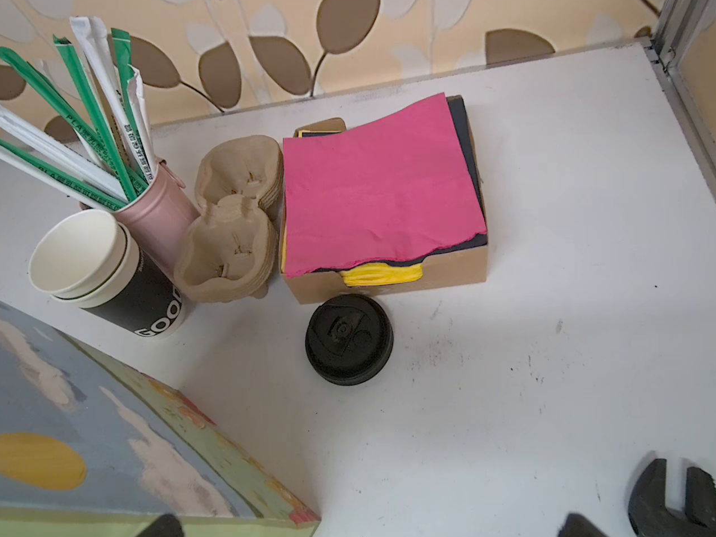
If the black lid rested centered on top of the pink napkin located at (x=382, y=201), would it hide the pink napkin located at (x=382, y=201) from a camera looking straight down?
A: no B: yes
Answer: A
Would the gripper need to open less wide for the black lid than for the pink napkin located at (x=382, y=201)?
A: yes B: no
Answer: A
